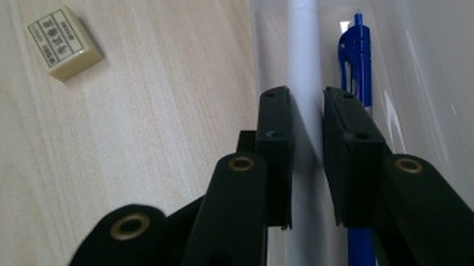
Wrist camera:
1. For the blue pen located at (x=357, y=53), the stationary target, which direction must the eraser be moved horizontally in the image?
right
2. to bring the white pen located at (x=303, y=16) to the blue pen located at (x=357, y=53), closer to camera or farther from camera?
farther
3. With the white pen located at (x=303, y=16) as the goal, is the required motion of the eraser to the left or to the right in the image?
right
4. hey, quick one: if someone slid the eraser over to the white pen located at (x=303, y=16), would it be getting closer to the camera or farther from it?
closer
